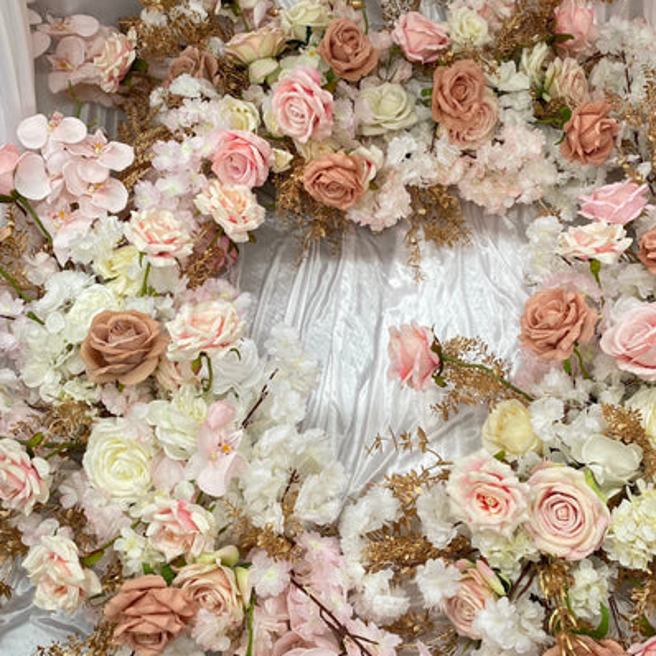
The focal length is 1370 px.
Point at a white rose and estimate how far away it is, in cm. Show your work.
Position in the image: (117, 462)
Endpoints: (94, 426), (139, 498)
Size in the image = √((139 − 94)² + (498 − 426)²) = 85 px
True size ≈ 8.3 cm
Distance = focal length × true size / size in the image = 1370 × 8.3 / 85 = 133.8 cm
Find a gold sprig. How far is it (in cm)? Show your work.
Position in the image: (472, 376)
Endpoints: (447, 419), (478, 340)
Size in the image = √((478 − 447)² + (419 − 340)²) = 85 px
True size ≈ 8.7 cm
Distance = focal length × true size / size in the image = 1370 × 8.7 / 85 = 140.2 cm
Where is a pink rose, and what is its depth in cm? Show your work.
Position in the image: (566, 513)
Endpoints: (544, 463), (584, 556)
Size in the image = √((584 − 544)² + (556 − 463)²) = 101 px
True size ≈ 9.4 cm
Distance = focal length × true size / size in the image = 1370 × 9.4 / 101 = 127.5 cm
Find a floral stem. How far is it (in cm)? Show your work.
Position in the image: (487, 371)
Endpoints: (440, 355), (533, 398)
Size in the image = √((533 − 440)² + (398 − 355)²) = 102 px
True size ≈ 10.4 cm
Distance = focal length × true size / size in the image = 1370 × 10.4 / 102 = 139.7 cm
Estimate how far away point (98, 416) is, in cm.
139.4
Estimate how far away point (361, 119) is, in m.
1.539
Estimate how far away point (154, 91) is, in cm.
155.2
